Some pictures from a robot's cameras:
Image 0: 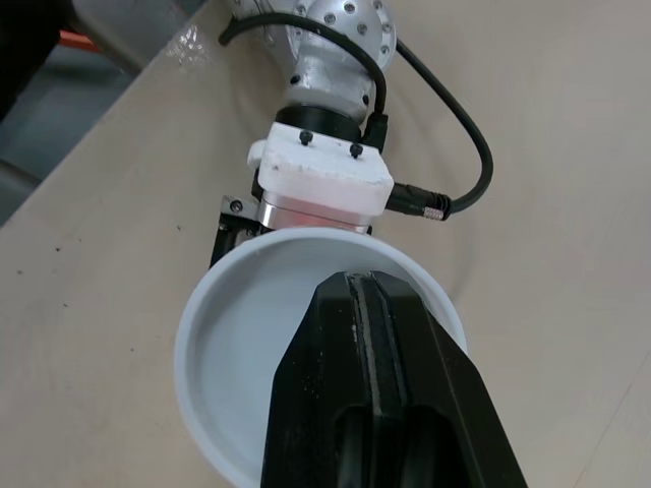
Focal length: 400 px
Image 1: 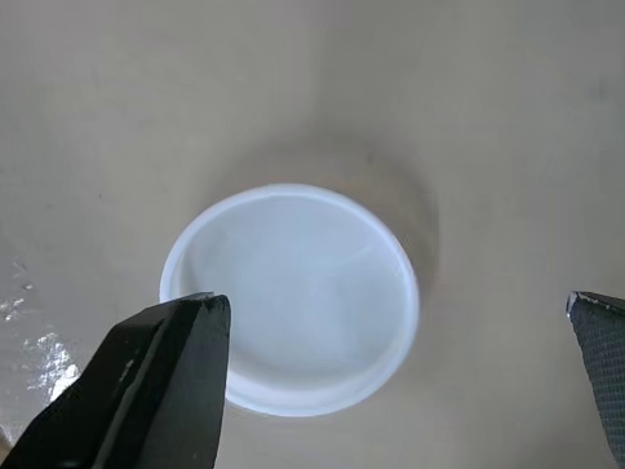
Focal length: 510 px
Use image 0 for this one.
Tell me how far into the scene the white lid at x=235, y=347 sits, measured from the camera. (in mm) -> From where the picture was taken, the white lid at x=235, y=347 is about 99 millimetres away.
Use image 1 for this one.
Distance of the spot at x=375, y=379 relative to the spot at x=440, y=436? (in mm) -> Between the spot at x=440, y=436 and the spot at x=375, y=379, the distance is 39 millimetres.
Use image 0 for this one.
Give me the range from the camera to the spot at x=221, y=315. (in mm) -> Relative to the camera, the spot at x=221, y=315 sits at a depth of 98 millimetres.
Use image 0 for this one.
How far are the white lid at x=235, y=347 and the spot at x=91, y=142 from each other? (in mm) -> The straight-line distance between the white lid at x=235, y=347 and the spot at x=91, y=142 is 198 millimetres.
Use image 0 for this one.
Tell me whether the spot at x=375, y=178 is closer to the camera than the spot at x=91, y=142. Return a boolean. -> True
